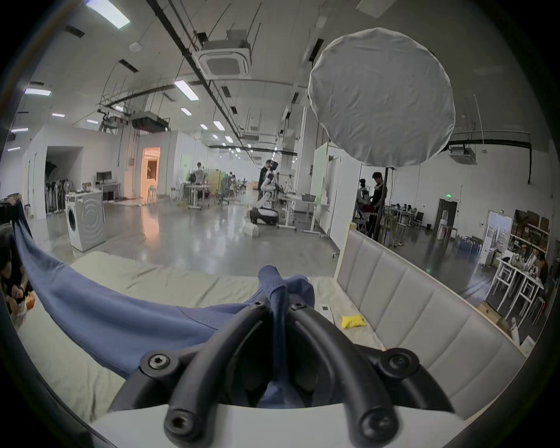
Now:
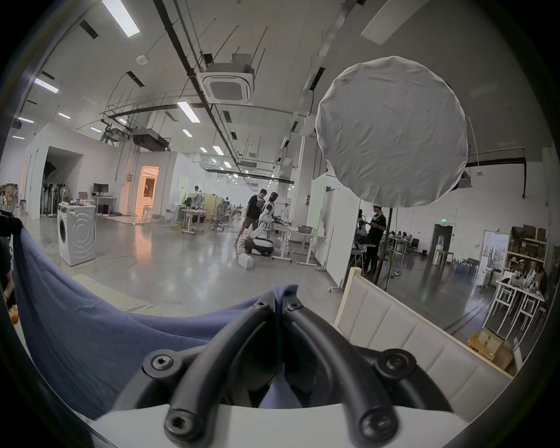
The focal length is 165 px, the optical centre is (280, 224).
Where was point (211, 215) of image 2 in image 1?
[215, 190]
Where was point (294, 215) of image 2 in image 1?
[298, 186]
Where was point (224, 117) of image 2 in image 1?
[222, 92]
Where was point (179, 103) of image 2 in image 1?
[176, 83]
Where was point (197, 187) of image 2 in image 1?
[199, 164]
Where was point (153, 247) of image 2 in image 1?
[161, 225]
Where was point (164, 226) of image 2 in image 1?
[170, 204]
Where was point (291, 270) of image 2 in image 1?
[296, 238]
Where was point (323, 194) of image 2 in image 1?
[325, 163]
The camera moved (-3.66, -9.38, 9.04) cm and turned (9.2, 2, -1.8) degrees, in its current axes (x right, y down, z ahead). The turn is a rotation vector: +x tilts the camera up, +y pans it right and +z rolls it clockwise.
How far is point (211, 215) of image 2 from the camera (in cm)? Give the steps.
In image 1: (215, 190)
Lens distortion: small
Without the rotation = (215, 190) rotated by (-9.2, -2, 1.8) degrees = (210, 215)
Disparity in x = 210 - 211 = -1 px, too small to triangulate
Depth ≈ 628.0 cm
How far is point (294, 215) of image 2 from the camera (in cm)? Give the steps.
In image 1: (298, 186)
Lens distortion: small
Without the rotation = (298, 186) rotated by (-9.2, -2, 1.8) degrees = (293, 214)
Disparity in x = 293 - 294 = -1 px, too small to triangulate
Depth ≈ 562.3 cm
